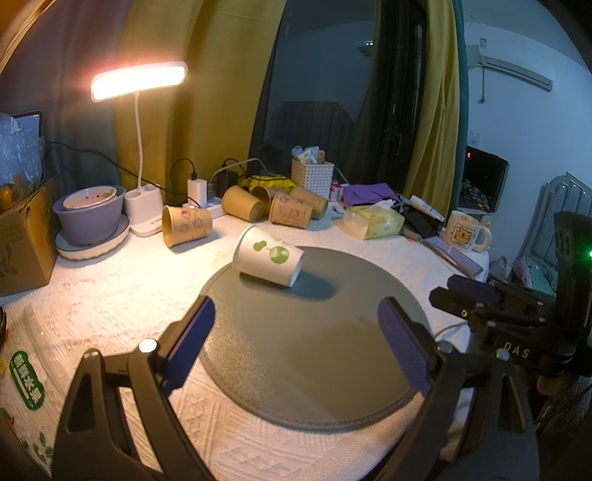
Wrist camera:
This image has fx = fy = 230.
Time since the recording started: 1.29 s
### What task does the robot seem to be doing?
Handling paper cups

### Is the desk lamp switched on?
Yes, the desk lamp is lit.

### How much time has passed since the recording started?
1.29 s

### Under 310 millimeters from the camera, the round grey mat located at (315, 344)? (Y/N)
Y.

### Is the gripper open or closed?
Open

